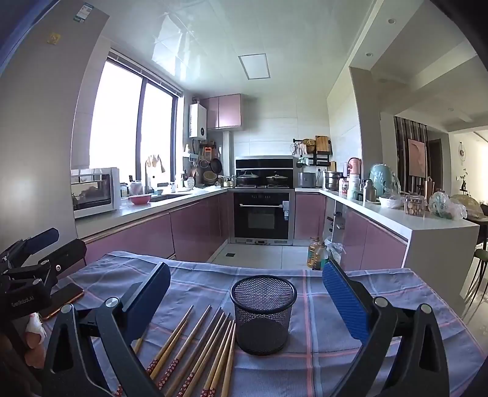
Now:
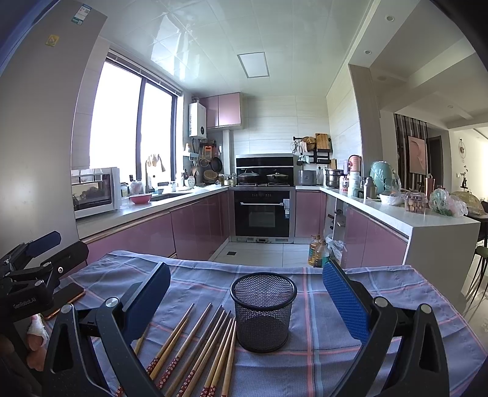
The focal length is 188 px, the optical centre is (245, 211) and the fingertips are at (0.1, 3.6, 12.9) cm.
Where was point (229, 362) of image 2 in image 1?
[228, 365]
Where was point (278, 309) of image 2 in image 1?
[278, 312]
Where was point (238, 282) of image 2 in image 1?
[238, 285]
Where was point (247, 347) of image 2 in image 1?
[246, 349]
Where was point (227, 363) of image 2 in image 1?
[227, 366]
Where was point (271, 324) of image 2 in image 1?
[271, 327]
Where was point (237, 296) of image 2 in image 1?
[237, 298]
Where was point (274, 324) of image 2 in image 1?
[274, 327]
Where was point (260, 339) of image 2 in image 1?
[259, 341]
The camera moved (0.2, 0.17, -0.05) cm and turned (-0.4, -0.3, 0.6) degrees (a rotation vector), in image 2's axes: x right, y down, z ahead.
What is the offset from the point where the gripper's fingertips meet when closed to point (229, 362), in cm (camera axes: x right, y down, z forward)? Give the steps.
In image 1: (228, 365)
Lens distortion: too large to triangulate
Depth ≈ 19.2 cm
Right of the camera ≈ -2.1 cm
Down from the camera ≈ 20.6 cm
From the fingertips = (right, down, depth) - fingertips = (-2.1, 20.6, 19.2) - (0.1, 3.6, 12.9) = (-2.2, 17.0, 6.3) cm
Would closing now pinch that exact spot? no
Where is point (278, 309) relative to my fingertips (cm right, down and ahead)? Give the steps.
In image 1: (278, 312)
Lens distortion: too large to triangulate
Depth ≈ 19.7 cm
Right of the camera ≈ 3.9 cm
Down from the camera ≈ 11.6 cm
From the fingertips = (right, down, depth) - fingertips = (3.9, 11.6, 19.7) - (0.1, 3.6, 12.9) = (3.8, 8.0, 6.8) cm
Would closing now pinch that exact spot? no
